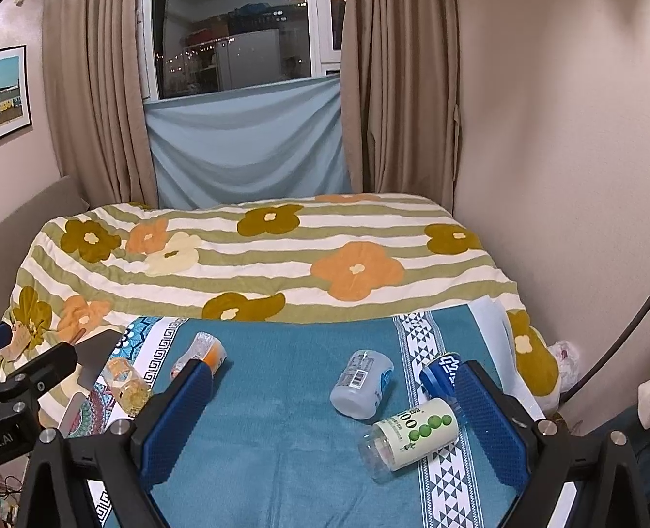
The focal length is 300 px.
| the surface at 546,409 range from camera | 48.3 cm. |
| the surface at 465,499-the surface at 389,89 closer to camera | The surface at 465,499. |
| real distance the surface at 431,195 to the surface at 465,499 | 146.6 cm. |
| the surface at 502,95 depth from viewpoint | 85.3 cm. |
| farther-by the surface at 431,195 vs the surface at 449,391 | 118.5 cm. |
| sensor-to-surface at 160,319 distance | 52.0 cm. |
